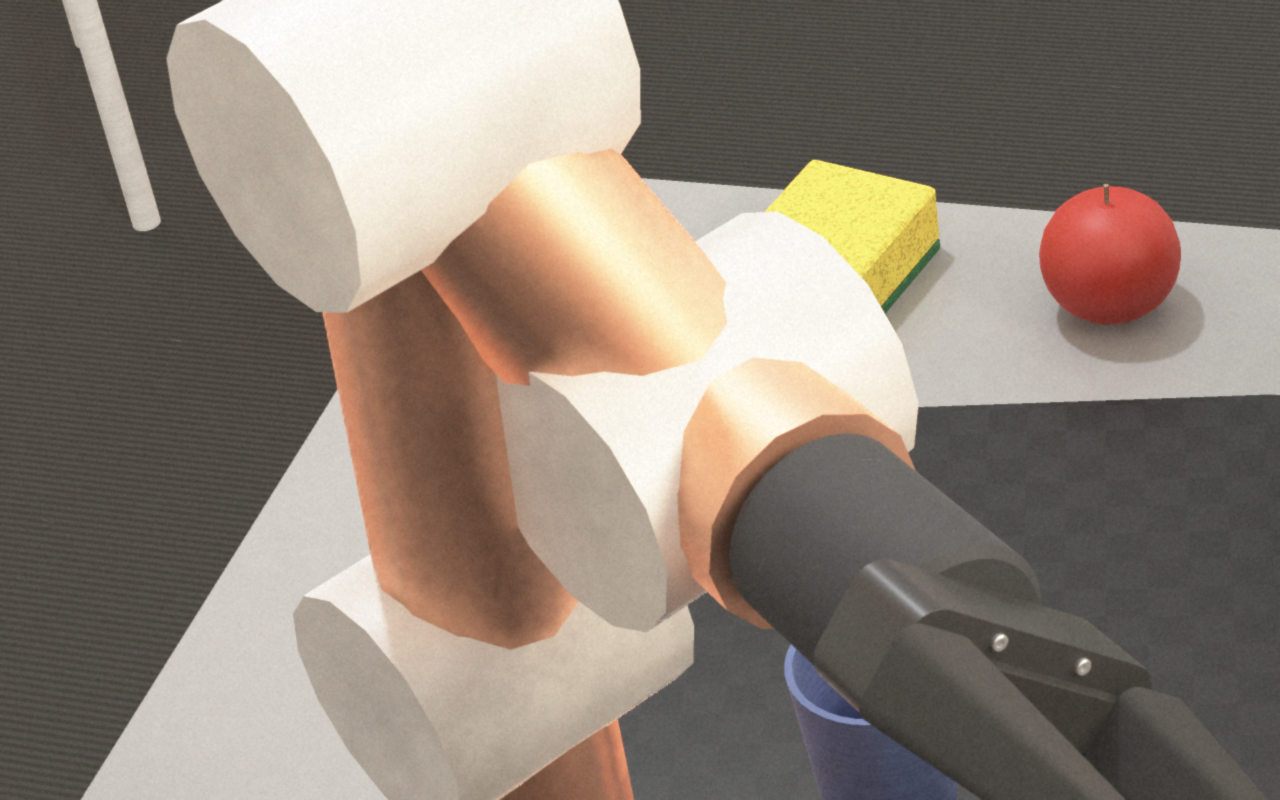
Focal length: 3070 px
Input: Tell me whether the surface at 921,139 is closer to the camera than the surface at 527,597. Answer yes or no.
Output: No.
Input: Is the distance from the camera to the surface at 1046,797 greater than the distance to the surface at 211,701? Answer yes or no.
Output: No.
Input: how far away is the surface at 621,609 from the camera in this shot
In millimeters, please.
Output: 949
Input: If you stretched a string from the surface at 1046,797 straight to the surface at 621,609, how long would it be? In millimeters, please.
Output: 225
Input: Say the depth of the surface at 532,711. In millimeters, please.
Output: 1020
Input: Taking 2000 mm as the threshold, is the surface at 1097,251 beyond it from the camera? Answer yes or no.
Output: No.
